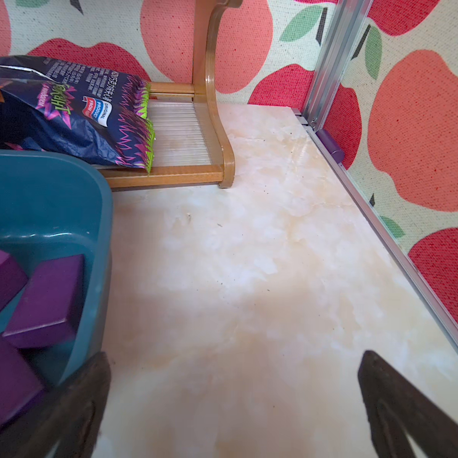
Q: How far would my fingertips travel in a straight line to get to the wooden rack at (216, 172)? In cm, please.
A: My estimate: 18 centimeters.
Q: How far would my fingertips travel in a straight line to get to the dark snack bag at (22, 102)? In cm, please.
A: My estimate: 20 centimeters.
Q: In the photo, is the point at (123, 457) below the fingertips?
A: Yes.
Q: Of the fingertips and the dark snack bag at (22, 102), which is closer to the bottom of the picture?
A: The fingertips are closer to the bottom edge than the dark snack bag at (22, 102).
